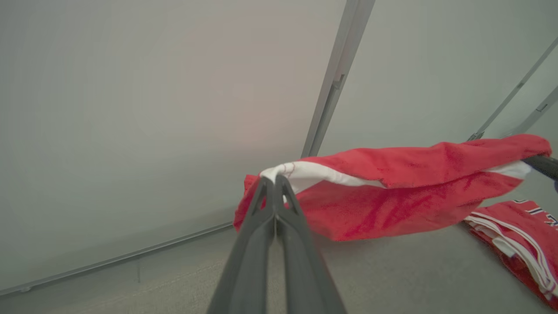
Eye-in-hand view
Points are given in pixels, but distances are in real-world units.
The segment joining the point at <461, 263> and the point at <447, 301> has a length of 3 inches.
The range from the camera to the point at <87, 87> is 9 inches.
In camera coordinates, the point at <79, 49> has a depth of 8 inches.
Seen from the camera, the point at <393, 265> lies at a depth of 12 inches.
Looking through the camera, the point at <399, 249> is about 13 inches away.
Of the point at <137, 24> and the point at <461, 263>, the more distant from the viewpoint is the point at <461, 263>.
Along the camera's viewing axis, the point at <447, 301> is 11 inches out.
